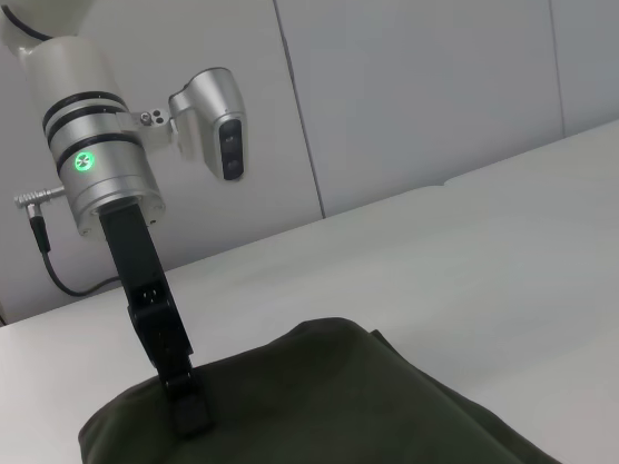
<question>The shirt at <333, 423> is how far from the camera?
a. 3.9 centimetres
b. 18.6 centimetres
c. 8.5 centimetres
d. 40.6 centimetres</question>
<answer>d.</answer>
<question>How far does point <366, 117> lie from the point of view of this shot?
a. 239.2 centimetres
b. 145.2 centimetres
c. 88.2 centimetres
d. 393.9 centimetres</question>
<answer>c.</answer>
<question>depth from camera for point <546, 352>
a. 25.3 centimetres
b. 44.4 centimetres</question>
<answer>b.</answer>
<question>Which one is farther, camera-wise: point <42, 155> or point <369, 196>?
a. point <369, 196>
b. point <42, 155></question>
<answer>a.</answer>
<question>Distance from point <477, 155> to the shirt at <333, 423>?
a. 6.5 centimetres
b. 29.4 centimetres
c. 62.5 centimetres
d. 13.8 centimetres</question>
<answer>c.</answer>
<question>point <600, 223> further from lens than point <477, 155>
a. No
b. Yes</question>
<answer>a.</answer>
